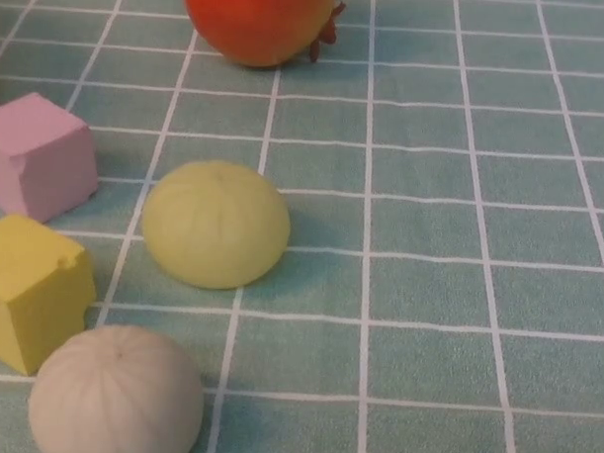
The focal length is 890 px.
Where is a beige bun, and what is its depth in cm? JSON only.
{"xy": [116, 406], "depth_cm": 25.7}
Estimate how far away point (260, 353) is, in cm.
32.3
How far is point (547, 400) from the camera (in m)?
0.307
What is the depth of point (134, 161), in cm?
41.2
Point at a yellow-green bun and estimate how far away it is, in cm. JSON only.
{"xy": [215, 225], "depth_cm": 32.5}
